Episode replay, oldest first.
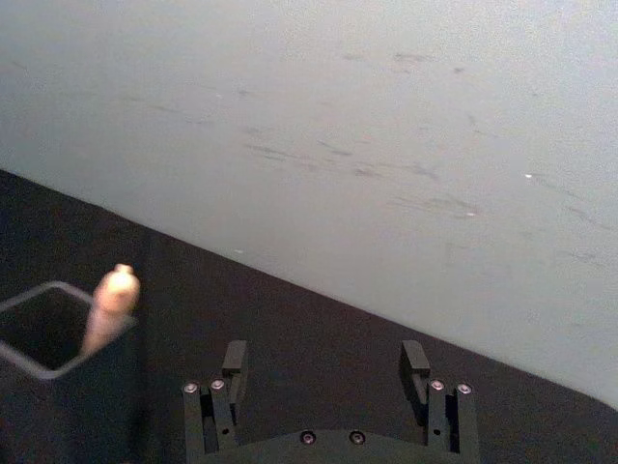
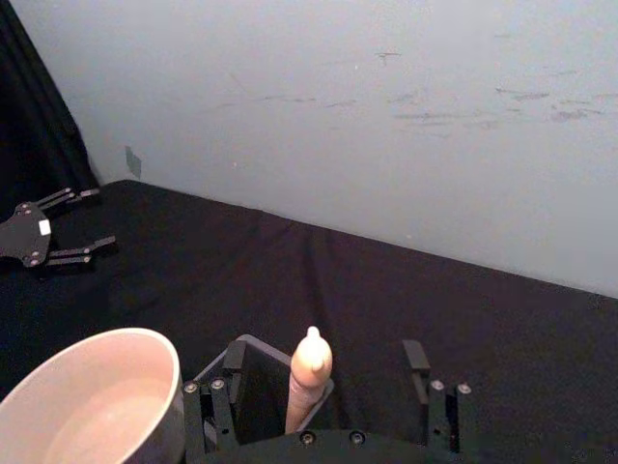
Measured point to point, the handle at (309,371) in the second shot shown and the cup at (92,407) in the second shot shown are 9.8 inches apart.
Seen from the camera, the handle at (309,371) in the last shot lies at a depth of 5.9 inches.
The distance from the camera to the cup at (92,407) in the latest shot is 12.0 inches.
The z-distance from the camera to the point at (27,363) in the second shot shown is 15.5 inches.
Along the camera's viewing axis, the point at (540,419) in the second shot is 10.4 inches out.
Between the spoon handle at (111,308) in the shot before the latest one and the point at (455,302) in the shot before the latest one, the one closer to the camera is the spoon handle at (111,308) in the shot before the latest one.
